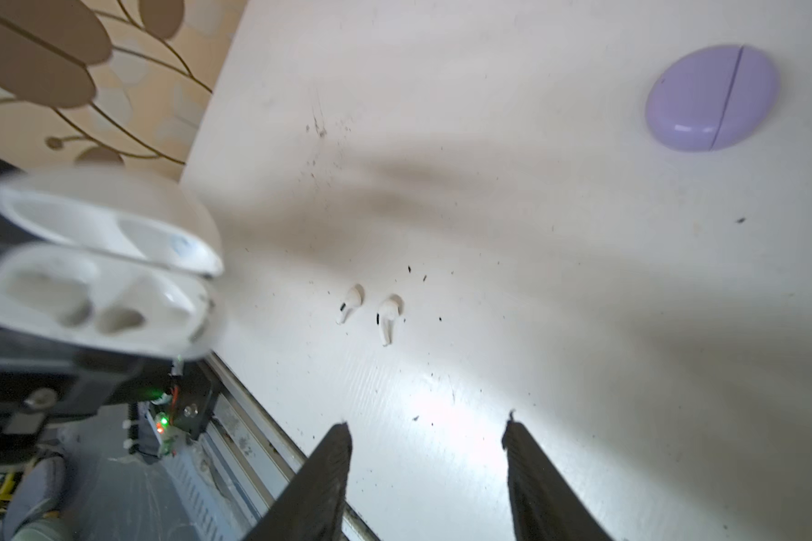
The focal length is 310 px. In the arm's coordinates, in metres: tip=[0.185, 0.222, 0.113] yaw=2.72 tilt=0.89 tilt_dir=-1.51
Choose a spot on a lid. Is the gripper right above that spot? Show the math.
Lid: at (103, 208)
Going straight down, the gripper lands at: (511, 403)
Offset right in the picture: about -0.043 m
Offset up in the picture: about 0.053 m
Picture right, in the arm's axes = (cos(yaw), sin(yaw)) = (cos(2.72), sin(2.72)) = (-0.912, 0.409)
Picture up, in the arm's axes = (-sin(yaw), cos(yaw)) = (-0.409, -0.912)
Move = offset right * picture right + offset up * picture up = -0.043 * (-0.912, 0.409) + 0.053 * (-0.409, -0.912) = (0.018, -0.066) m
Goal = tip + move = (0.185, 0.222) + (0.018, -0.066) = (0.203, 0.156) m
Distance to move = sqrt(0.018^2 + (-0.066)^2) = 0.068 m
Lined up (within 0.02 m)? 0.068 >= 0.02, so no
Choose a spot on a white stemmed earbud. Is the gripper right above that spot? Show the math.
White stemmed earbud: at (352, 301)
Going straight down, the gripper lands at: (511, 403)
Offset right in the picture: about -0.122 m
Offset up in the picture: about 0.068 m
Picture right, in the arm's axes = (cos(yaw), sin(yaw)) = (cos(2.72), sin(2.72)) = (-0.912, 0.409)
Picture up, in the arm's axes = (-sin(yaw), cos(yaw)) = (-0.409, -0.912)
Move = offset right * picture right + offset up * picture up = -0.122 * (-0.912, 0.409) + 0.068 * (-0.409, -0.912) = (0.083, -0.112) m
Goal = tip + move = (0.185, 0.222) + (0.083, -0.112) = (0.268, 0.110) m
Distance to move = sqrt(0.083^2 + (-0.112)^2) = 0.139 m
Lined up (within 0.02 m)? 0.139 >= 0.02, so no
